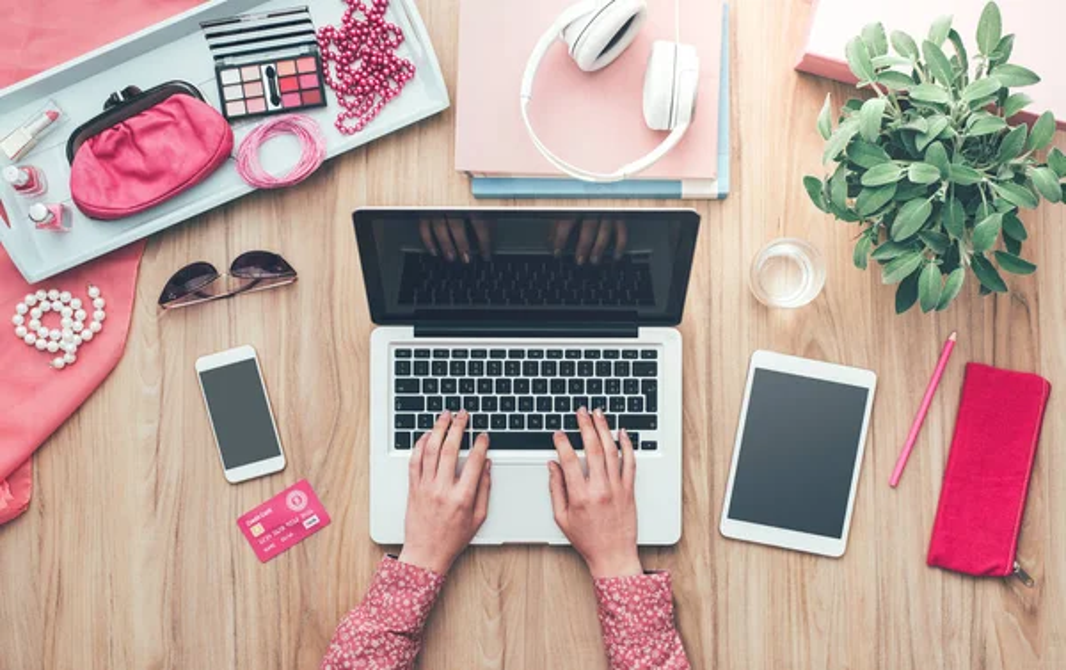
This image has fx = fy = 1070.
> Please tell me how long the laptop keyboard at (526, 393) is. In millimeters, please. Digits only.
274
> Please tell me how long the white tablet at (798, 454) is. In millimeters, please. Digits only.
197
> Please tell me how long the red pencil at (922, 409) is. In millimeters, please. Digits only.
175
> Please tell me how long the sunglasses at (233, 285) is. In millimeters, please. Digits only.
140
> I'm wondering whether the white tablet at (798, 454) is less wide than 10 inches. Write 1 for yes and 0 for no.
1
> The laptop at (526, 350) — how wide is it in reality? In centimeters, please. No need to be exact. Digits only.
32
